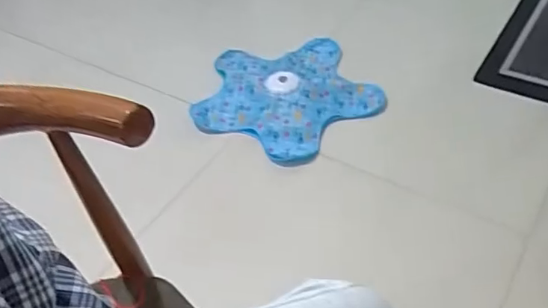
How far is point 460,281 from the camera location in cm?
135.5

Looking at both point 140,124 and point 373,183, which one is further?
point 373,183

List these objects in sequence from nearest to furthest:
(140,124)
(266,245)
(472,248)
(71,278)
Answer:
1. (71,278)
2. (140,124)
3. (472,248)
4. (266,245)

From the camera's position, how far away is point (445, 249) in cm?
135.6

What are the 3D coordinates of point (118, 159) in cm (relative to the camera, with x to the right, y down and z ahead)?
(-44.7, 1.6, 152.6)

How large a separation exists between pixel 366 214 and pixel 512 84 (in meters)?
0.560

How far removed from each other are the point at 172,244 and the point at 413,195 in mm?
678

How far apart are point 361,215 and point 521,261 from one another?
396 millimetres

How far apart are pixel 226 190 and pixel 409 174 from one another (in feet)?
1.627

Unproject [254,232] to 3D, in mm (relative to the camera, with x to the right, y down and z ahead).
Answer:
(-54, 217, 1473)

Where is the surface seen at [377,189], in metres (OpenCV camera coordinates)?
(0.268, 0.092, 1.372)

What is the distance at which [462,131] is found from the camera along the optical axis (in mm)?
1413

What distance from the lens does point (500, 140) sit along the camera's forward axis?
139.7 cm

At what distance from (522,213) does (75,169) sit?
1100 millimetres

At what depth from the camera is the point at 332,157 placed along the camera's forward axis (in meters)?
1.414

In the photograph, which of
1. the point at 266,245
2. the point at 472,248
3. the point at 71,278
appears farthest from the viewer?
the point at 266,245

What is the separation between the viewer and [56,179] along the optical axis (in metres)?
0.572

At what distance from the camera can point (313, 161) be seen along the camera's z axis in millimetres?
1364

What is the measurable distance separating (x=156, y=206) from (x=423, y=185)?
74.5cm

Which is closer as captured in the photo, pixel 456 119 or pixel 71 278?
pixel 71 278

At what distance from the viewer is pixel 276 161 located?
54.57 inches

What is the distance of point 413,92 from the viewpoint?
1499 mm
